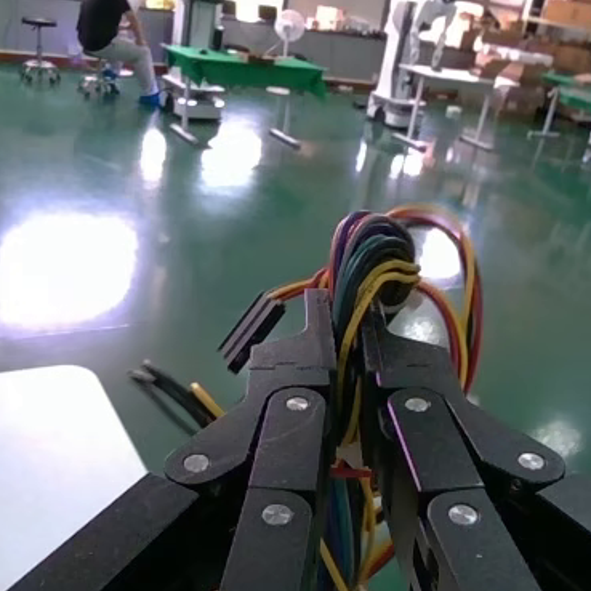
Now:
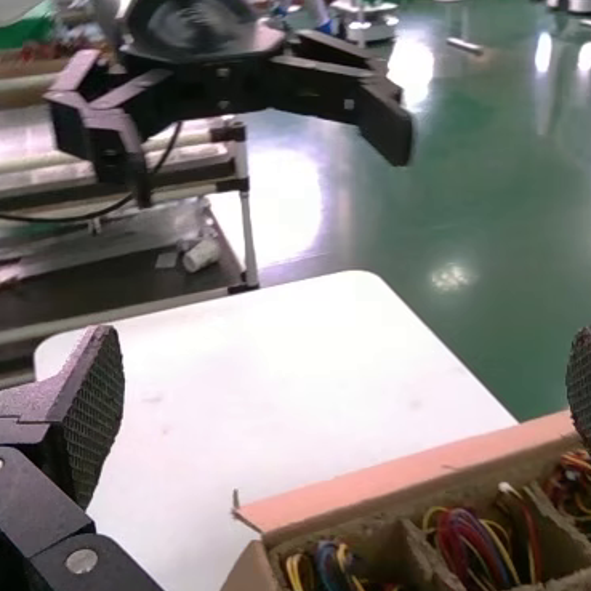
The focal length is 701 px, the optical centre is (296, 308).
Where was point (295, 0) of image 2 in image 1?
[126, 66]
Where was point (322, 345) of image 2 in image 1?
[3, 451]
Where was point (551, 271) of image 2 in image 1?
hidden
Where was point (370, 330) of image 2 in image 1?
[65, 437]
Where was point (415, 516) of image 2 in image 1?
out of view
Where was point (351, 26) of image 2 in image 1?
[178, 101]
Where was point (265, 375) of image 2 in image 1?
out of view
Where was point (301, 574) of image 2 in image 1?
out of view
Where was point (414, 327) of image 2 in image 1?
[115, 437]
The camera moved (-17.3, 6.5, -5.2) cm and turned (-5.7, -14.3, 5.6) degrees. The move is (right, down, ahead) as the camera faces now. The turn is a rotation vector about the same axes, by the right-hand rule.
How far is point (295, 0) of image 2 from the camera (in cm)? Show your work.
In image 1: (126, 66)
Lens distortion: small
Without the rotation = (126, 66) rotated by (5.7, 14.3, -5.6) degrees = (275, 4)
Shift in x = 275 − 295 = -20 px
Pixels from centre = 275 − 296 = -21 px
Depth = (focal length × move right − pixels from centre × move ahead) ÷ shift = (701 × (-17.3) − (-21) × (-5.2)) ÷ (-20) = (-12127.3 − 109.2) ÷ (-20) = -12236.5 ÷ (-20) = 611.8 cm
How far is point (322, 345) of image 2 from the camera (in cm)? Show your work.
In image 1: (3, 451)
Lens distortion: small
Without the rotation = (3, 451) rotated by (5.7, 14.3, -5.6) degrees = (206, 390)
Shift in x = 206 − 322 = -116 px
Pixels from centre = 206 − 296 = -90 px
Depth = (focal length × move right − pixels from centre × move ahead) ÷ shift = (701 × (-17.3) − (-90) × (-5.2)) ÷ (-116) = (-12127.3 − 468) ÷ (-116) = -12595.3 ÷ (-116) = 108.6 cm
